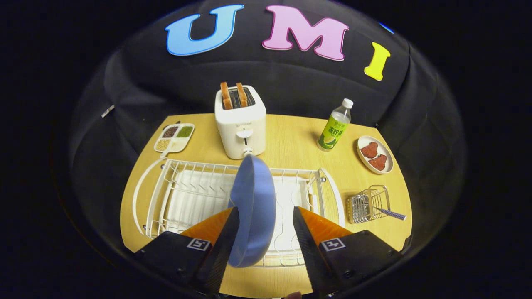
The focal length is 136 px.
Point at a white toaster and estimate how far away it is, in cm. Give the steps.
Pixel: (241, 123)
Opposite edges: (215, 121), (266, 121)
Span in pixels = 266 - 215 = 51 px
Physical span ≈ 11.7 cm
Distance from the camera = focal length × physical span / span in pixels = 136 × 11.7 / 51 = 31.2 cm
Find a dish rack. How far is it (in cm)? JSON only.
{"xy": [183, 194], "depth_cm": 29.7}
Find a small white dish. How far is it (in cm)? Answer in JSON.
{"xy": [375, 155], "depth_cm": 44.0}
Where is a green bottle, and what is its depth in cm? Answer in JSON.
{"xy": [334, 125], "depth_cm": 36.7}
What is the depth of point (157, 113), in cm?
52.3
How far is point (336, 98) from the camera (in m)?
0.58
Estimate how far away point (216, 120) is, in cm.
28.8
